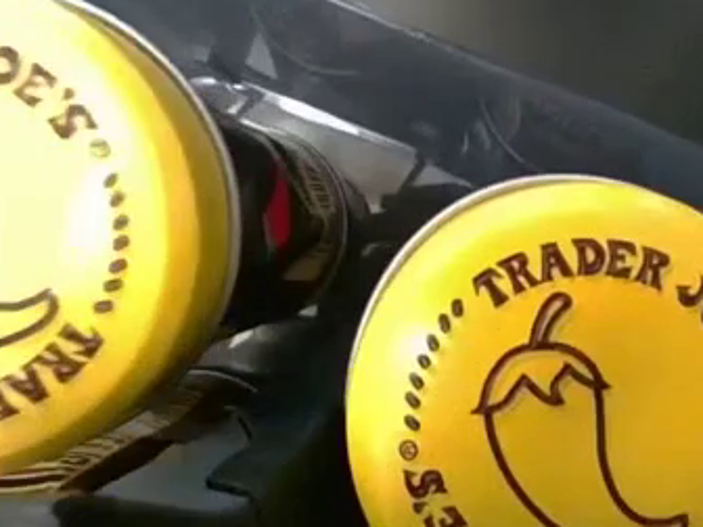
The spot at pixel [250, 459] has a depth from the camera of 6.7 cm.
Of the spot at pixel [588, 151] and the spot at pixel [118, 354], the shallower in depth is the spot at pixel [118, 354].
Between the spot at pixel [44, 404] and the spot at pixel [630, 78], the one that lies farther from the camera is the spot at pixel [630, 78].
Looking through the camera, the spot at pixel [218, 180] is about 7.1 cm away.
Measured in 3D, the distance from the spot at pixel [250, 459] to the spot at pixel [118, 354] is 1.5 cm.
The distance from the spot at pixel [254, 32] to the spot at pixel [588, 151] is 9.2 cm.
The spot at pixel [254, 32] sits 17.8 cm from the camera.
